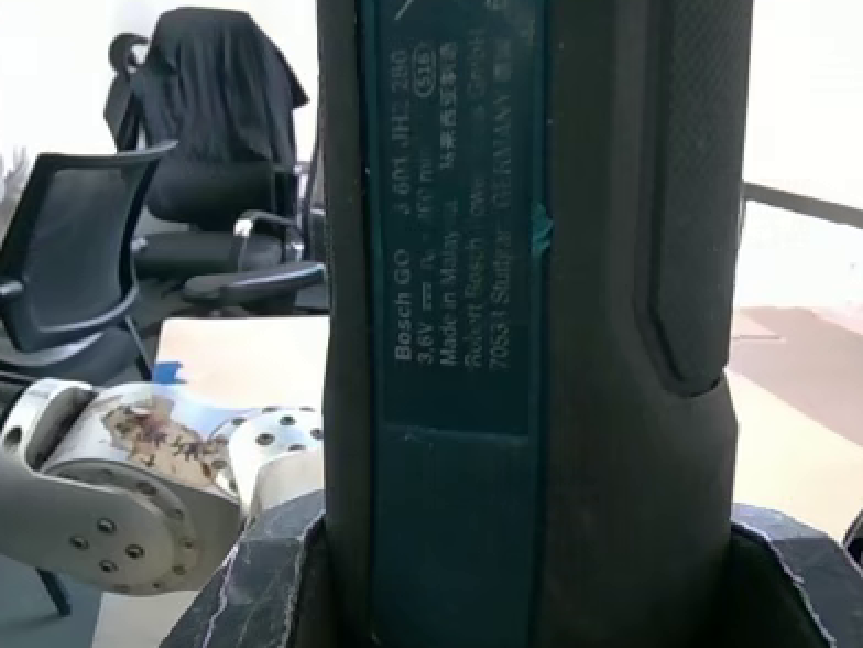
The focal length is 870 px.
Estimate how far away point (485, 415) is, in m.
0.07
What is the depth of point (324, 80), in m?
0.07
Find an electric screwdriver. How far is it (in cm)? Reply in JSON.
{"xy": [533, 56], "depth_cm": 5.9}
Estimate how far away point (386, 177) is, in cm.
6.4
